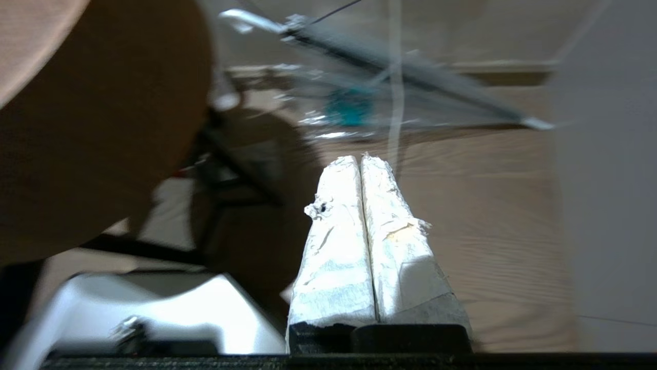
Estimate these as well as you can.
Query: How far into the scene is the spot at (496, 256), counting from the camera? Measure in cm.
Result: 68.4 cm
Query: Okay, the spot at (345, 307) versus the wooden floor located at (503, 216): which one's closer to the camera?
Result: the spot at (345, 307)
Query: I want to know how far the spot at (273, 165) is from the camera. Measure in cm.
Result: 79.5 cm
